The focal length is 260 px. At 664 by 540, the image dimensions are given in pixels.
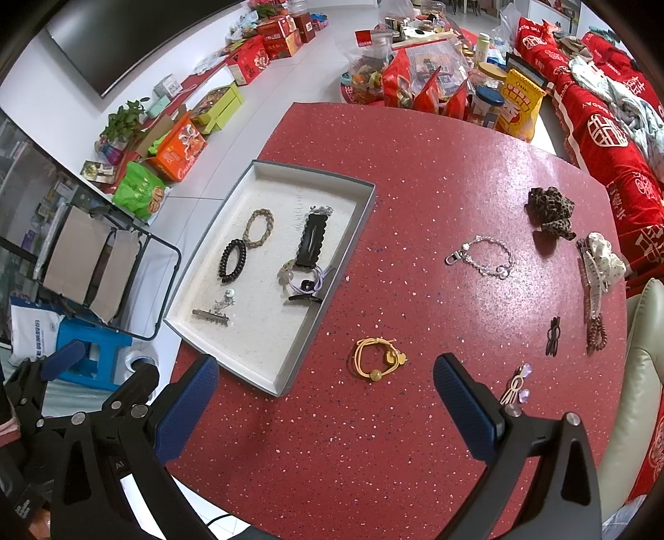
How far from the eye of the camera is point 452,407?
82mm

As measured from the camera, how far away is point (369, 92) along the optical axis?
0.650 m

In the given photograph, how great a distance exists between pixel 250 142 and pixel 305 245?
1259 mm

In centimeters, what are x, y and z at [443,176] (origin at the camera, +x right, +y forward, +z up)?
(18.5, 34.3, 16.7)

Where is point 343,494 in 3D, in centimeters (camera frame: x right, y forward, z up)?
(2.3, 23.8, -26.4)

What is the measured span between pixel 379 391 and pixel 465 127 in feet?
1.583

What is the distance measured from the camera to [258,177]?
39.4 centimetres

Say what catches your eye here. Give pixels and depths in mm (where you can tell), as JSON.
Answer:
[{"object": "yellow bracelet", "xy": [377, 357]}, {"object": "tray", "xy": [286, 376]}, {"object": "tabletop", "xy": [414, 187], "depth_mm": 346}]

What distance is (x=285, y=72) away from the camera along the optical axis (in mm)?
1516

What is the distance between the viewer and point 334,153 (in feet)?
1.287

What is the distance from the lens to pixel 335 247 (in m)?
0.334

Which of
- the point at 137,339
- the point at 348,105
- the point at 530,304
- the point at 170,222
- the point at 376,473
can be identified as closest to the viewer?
the point at 376,473

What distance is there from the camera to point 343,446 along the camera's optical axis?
0.260 metres

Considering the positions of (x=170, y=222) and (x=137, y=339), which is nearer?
(x=137, y=339)

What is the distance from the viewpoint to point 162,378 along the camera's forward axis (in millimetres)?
929

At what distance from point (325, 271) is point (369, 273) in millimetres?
56

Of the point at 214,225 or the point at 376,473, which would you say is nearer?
the point at 376,473

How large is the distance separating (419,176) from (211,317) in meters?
0.371
